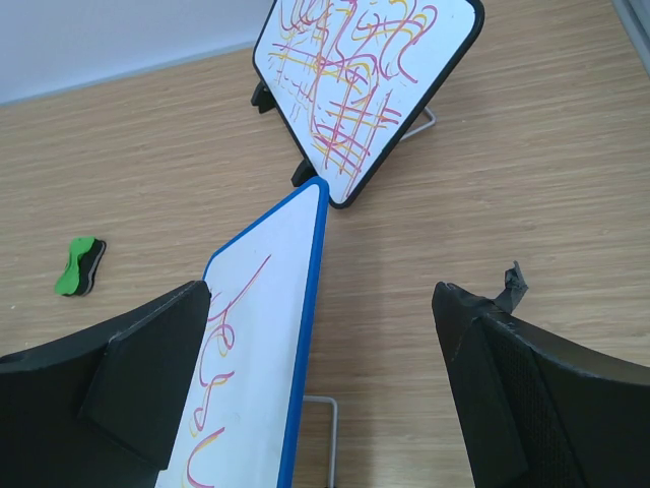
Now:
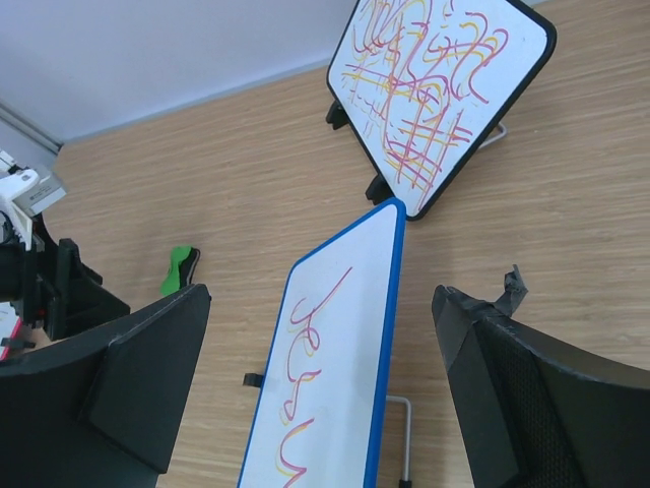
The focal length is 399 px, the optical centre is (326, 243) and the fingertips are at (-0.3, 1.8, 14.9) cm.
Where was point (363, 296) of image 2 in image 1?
[280, 286]
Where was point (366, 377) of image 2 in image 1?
[282, 376]
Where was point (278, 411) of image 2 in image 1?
[187, 421]
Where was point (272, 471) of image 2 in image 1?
out of view
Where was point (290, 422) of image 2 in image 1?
[200, 433]
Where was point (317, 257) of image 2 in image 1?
[235, 246]
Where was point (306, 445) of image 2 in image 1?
[216, 459]
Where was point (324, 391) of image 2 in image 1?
[237, 395]
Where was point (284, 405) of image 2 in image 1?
[194, 413]
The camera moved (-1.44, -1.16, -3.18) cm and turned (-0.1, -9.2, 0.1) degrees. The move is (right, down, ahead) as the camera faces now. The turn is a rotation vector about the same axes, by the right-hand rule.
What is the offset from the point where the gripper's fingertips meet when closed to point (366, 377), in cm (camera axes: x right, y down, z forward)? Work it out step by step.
Same point in image 1: (282, 376)
Lens distortion: small
With the camera's turn undone = (282, 376) rotated by (0.1, 9.2, -0.1) degrees = (346, 375)
Disparity in x = 346 - 366 = -20 px
Pixels from centre = 346 - 326 = 20 px
Depth = (focal length * move right - pixels from centre * move ahead) / disparity = (399 * (-1.44) - 20 * (-3.18)) / (-20) = (-574.56 - (-63.6)) / (-20) = -510.96 / (-20) = 25.5 cm
Right of the camera = (x - centre x) * depth / focal length = (366 - 326) * 25.5 / 399 = 2.6 cm
Down from the camera = (y - centre y) * depth / focal length = (377 - 243) * 25.5 / 399 = 8.6 cm
From the fingertips = (right, down, depth) - fingertips = (2.6, 8.6, 25.5) - (-0.3, 1.8, 14.9) = (2.9, 6.8, 10.6) cm
Between the fingers? no
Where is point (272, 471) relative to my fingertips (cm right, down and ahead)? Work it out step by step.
Same point in image 1: out of view, so can't triangulate
Estimated depth: about 32.0 cm
Right of the camera = (x - centre x) * depth / focal length = (272 - 326) * 32.0 / 399 = -4.3 cm
Down from the camera = (y - centre y) * depth / focal length = (471 - 243) * 32.0 / 399 = 18.3 cm
From the fingertips = (right, down, depth) - fingertips = (-4.3, 18.3, 32.0) - (-0.3, 1.8, 14.9) = (-4.0, 16.5, 17.1) cm
Between the fingers? no
